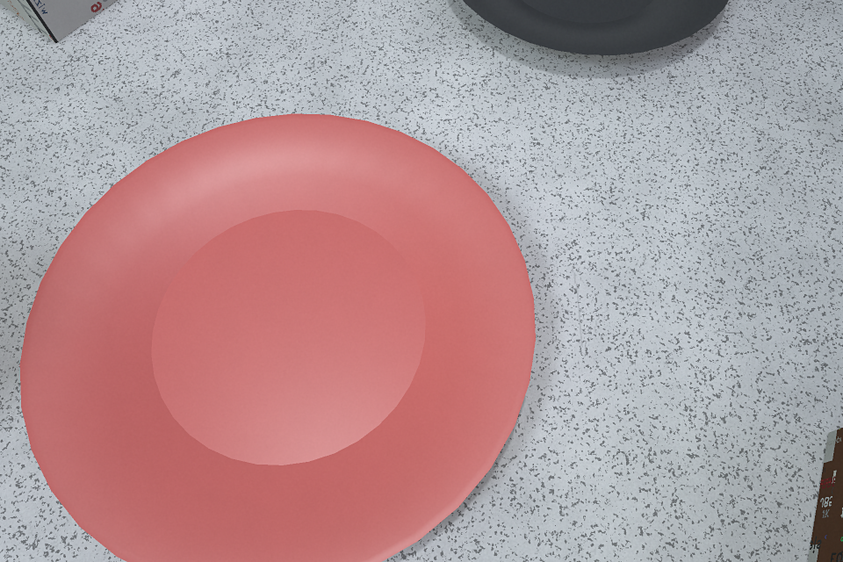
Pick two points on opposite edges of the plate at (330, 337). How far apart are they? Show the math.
Actual size ≈ 19.3 cm
Opposite edges: (25, 337), (535, 337)
Apparent size = 535 − 25 = 510 px
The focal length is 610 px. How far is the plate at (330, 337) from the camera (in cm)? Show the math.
Distance = focal length × actual size / apparent size = 610 × 19.3 / 510 = 23.1 cm
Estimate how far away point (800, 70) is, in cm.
31.5
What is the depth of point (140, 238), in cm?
26.1
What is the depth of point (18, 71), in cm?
31.9
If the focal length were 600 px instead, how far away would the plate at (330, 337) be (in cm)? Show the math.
Distance = focal length × actual size / apparent size = 600 × 19.3 / 510 = 22.7 cm
